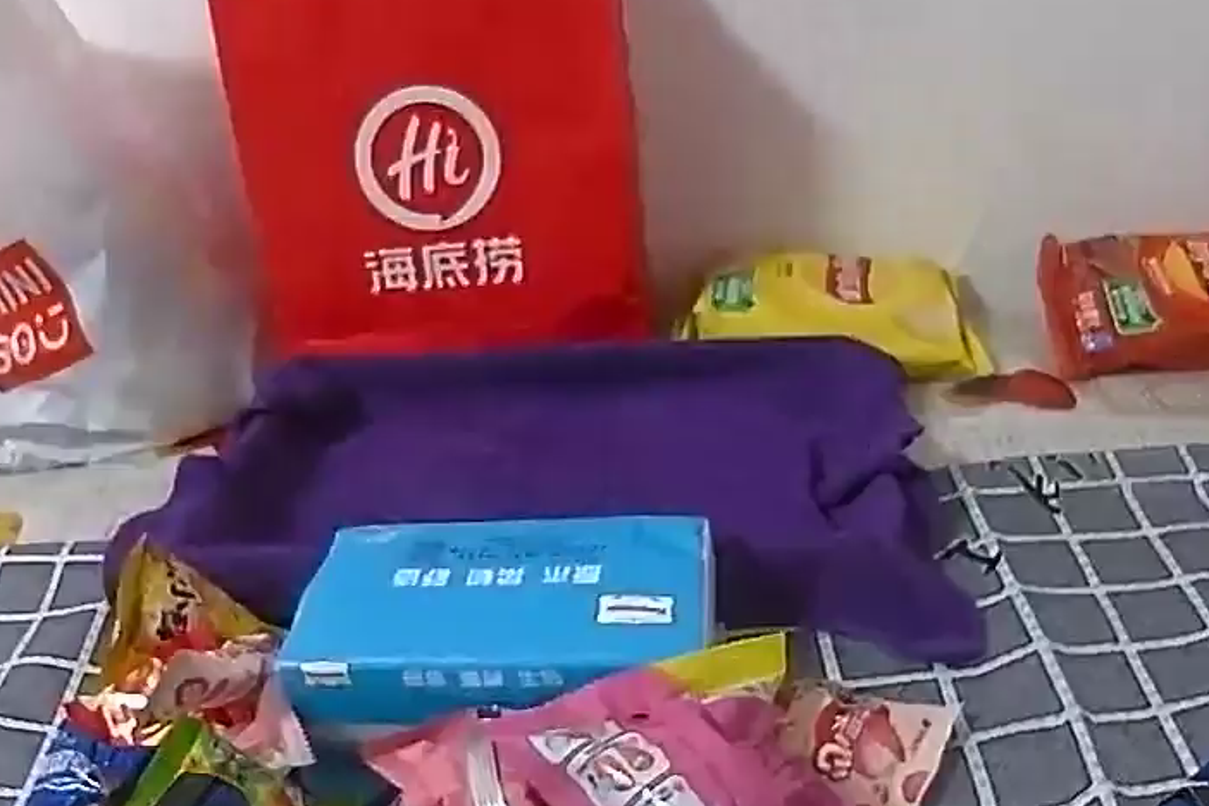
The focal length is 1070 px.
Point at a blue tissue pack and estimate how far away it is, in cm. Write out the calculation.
Position in the image: (414, 622)
Edges: (287, 635), (712, 600)
Apparent size = √((712 − 287)² + (635 − 600)²) = 426 px
Physical size ≈ 15.6 cm
Depth = focal length × physical size ÷ apparent size = 1070 × 15.6 ÷ 426 = 39.2 cm
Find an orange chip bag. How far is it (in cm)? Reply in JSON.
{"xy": [1159, 297], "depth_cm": 63.1}
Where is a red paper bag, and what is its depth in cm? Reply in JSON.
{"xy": [433, 109], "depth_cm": 54.6}
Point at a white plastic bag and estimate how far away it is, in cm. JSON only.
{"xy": [40, 241], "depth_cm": 51.9}
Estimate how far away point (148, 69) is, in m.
0.611
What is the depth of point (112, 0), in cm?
58.1
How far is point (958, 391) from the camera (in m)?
0.617
